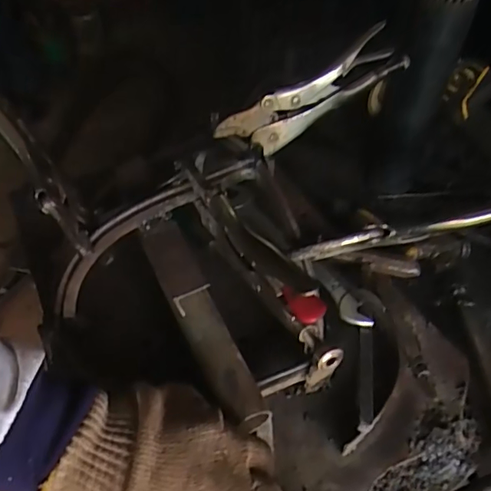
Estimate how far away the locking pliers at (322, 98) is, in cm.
41.5
